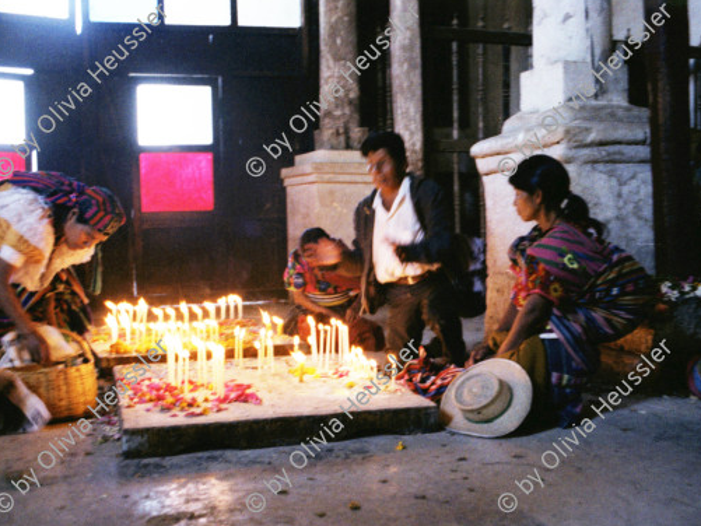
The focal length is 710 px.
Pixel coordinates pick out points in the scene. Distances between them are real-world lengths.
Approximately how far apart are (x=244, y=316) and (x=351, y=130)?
7.82 feet

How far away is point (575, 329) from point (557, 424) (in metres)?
0.52

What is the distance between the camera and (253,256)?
8.93m

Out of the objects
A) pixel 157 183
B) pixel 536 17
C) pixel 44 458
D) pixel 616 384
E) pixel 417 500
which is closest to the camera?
pixel 417 500

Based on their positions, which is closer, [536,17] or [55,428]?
[55,428]

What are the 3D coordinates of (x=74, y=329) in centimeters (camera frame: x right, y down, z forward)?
(-197, 47, 499)

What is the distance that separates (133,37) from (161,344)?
4.45 m

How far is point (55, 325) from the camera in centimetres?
474

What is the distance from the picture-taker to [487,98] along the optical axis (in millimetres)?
9003

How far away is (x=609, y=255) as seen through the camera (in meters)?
3.94

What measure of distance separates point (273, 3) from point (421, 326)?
543 cm

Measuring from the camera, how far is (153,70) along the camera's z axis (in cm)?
832

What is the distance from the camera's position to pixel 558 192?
4.02 meters

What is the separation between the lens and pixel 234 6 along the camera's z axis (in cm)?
861

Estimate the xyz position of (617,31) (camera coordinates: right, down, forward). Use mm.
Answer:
(3349, -2904, 8911)

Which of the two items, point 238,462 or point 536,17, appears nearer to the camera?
point 238,462

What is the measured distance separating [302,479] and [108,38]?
21.9 ft

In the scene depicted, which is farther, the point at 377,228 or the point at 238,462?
the point at 377,228

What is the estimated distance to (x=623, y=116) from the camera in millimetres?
5179

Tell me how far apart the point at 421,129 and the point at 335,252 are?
2691 mm

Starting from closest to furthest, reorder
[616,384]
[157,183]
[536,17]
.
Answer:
1. [616,384]
2. [536,17]
3. [157,183]

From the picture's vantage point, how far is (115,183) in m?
8.33

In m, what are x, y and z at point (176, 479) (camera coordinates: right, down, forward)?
(-0.77, 0.95, 3.10)
